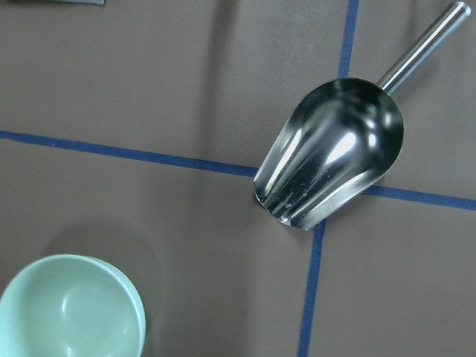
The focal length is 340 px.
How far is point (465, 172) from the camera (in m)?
0.324
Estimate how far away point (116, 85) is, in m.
0.363
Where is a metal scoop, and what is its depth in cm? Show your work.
Location: (338, 144)
Edges: (345, 78), (399, 153)
Size in pixels = sqrt((399 - 345)**2 + (153 - 78)**2) = 92 px
Physical size ~ 7.9 cm
Depth = focal length * physical size / size in pixels = 340 * 7.9 / 92 = 29.2 cm
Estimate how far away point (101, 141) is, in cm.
36.1
